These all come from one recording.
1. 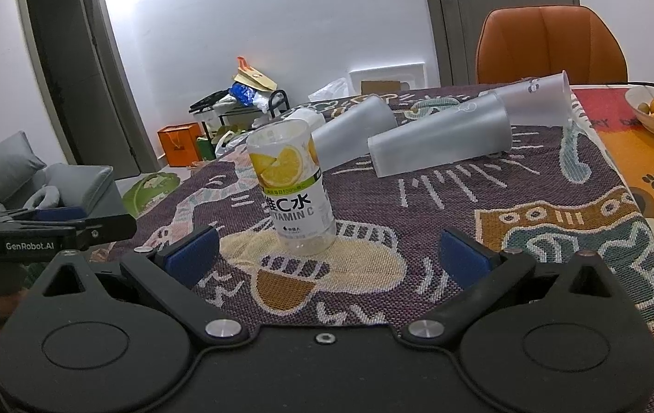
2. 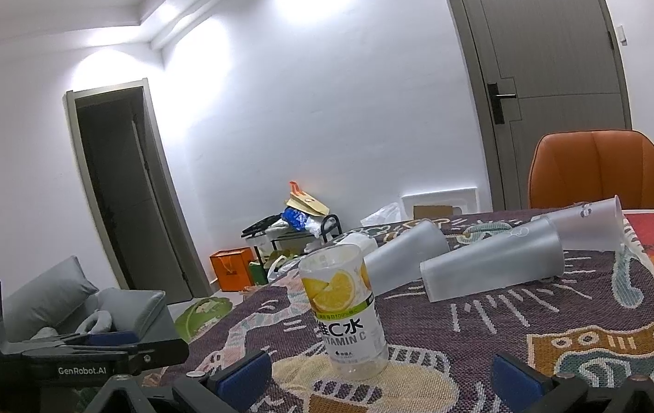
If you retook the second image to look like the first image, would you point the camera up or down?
Down
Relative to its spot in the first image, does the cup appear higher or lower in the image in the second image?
Lower
